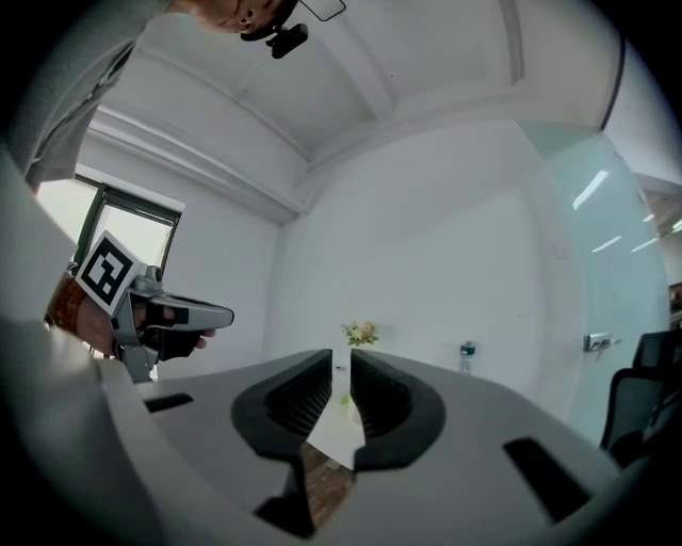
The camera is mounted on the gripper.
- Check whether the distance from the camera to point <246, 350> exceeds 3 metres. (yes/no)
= No
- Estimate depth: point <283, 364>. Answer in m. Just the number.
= 0.09
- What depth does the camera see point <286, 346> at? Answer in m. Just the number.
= 1.33
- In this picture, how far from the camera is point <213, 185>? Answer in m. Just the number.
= 1.11
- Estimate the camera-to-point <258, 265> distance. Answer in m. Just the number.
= 1.60
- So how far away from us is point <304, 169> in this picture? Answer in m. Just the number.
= 2.04
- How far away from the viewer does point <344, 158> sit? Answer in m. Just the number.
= 1.49
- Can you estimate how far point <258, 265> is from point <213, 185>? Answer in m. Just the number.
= 0.90
